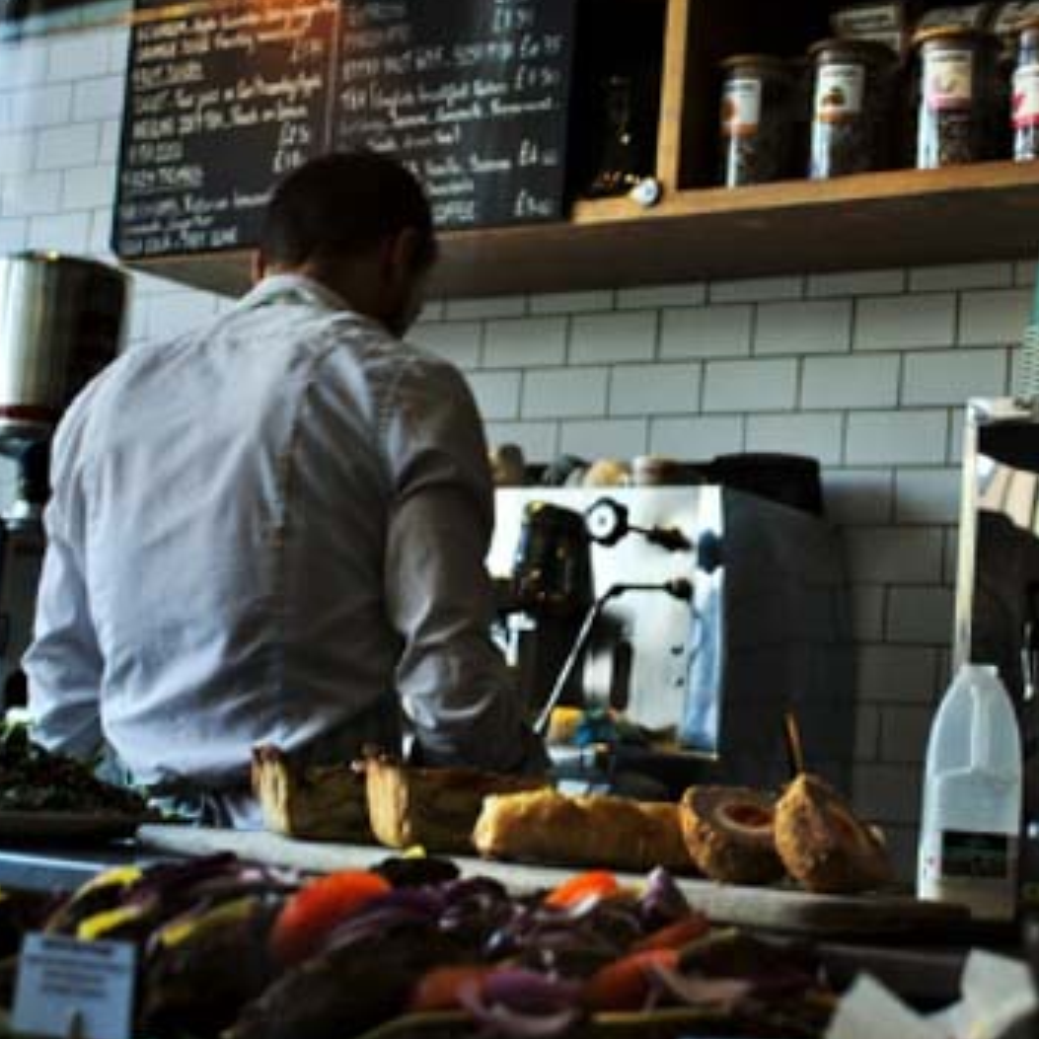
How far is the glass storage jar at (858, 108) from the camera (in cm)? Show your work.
Opposite edges: (855, 39), (849, 175)
True span ≈ 25.7 cm
Span in pixels = √((855 - 849)² + (175 - 39)²) = 136 px
Focal length ≈ 2370 px
Distance from the camera = focal length × true span / span in pixels = 2370 × 25.7 / 136 = 447.9 cm
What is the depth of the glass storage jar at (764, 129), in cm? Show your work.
Opposite edges: (759, 54), (759, 184)
True span ≈ 25.0 cm
Span in pixels = 184 - 54 = 130 px
Distance from the camera = focal length × true span / span in pixels = 2370 × 25.0 / 130 = 455.8 cm
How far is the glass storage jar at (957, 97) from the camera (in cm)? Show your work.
Opposite edges: (957, 26), (956, 165)
True span ≈ 25.4 cm
Span in pixels = √((957 - 956)² + (165 - 26)²) = 139 px
Distance from the camera = focal length × true span / span in pixels = 2370 × 25.4 / 139 = 433.1 cm
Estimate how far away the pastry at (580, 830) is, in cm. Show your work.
Opposite edges: (474, 823), (684, 838)
True span ≈ 19.0 cm
Span in pixels = √((684 - 474)² + (838 - 823)²) = 211 px
Distance from the camera = focal length × true span / span in pixels = 2370 × 19.0 / 211 = 213.4 cm
